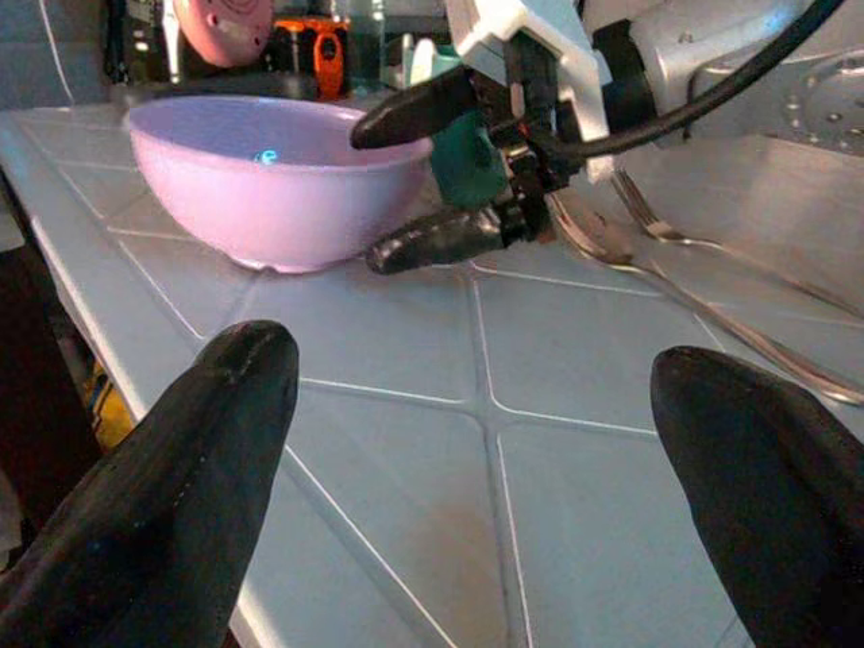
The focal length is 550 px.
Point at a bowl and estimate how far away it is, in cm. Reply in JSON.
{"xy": [262, 176], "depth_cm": 20.6}
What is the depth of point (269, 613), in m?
0.13
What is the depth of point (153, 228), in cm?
30.9
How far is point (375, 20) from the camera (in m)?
0.69
